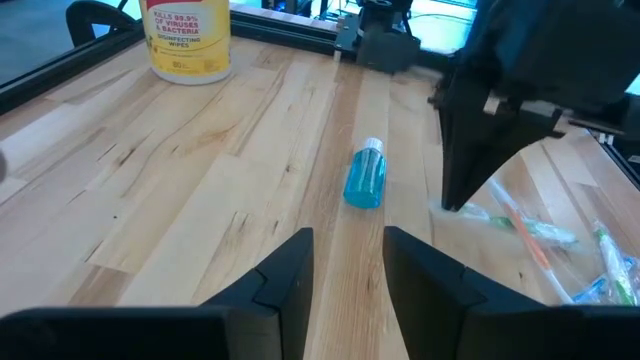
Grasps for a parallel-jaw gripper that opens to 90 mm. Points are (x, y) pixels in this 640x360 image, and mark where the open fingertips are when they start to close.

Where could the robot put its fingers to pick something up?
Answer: [[340, 166], [393, 181]]

